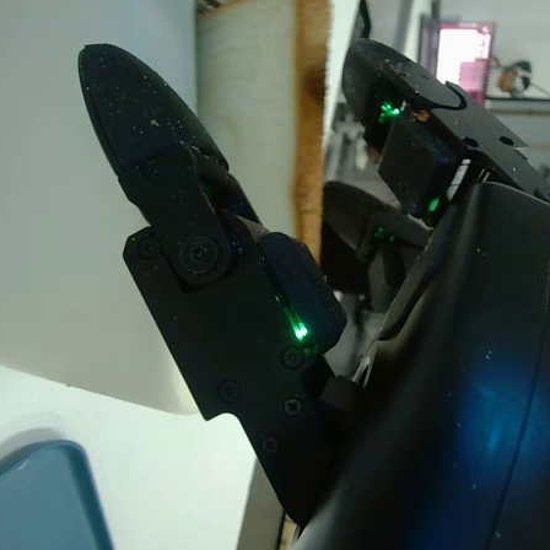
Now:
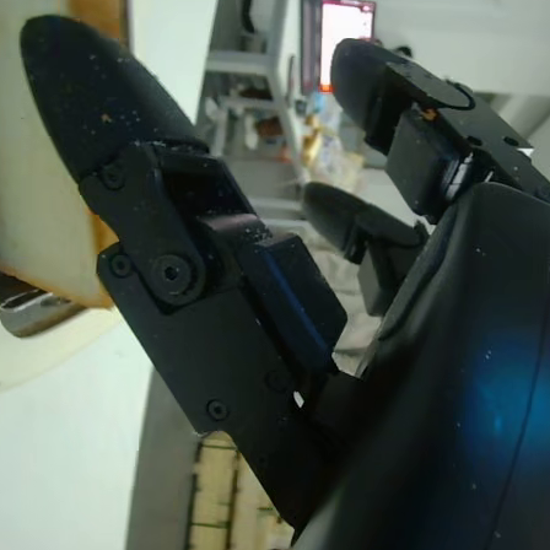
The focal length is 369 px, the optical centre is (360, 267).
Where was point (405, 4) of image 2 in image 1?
[527, 20]
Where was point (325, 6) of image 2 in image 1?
[443, 31]
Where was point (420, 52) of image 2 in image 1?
[539, 67]
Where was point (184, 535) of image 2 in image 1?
[278, 530]
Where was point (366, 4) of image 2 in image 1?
[485, 25]
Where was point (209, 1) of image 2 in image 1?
[342, 45]
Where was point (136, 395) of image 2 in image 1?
hidden
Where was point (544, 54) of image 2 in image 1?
out of view
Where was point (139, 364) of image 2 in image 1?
hidden
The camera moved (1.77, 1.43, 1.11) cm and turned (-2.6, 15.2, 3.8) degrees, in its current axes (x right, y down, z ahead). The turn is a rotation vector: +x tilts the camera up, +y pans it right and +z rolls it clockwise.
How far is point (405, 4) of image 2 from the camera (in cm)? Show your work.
In image 1: (527, 20)
Lens distortion: small
With the camera's turn undone = (527, 20) rotated by (2.6, -15.2, -3.8) degrees = (407, 7)
Parallax in y = 7 - 4 = 3 px, too small to triangulate
Estimated depth: about 249.5 cm
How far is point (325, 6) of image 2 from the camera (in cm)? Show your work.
In image 1: (443, 31)
Lens distortion: small
With the camera's turn undone = (443, 31) rotated by (2.6, -15.2, -3.8) degrees = (328, 10)
Parallax in y = 10 - 6 = 4 px, too small to triangulate
Estimated depth: about 135.6 cm
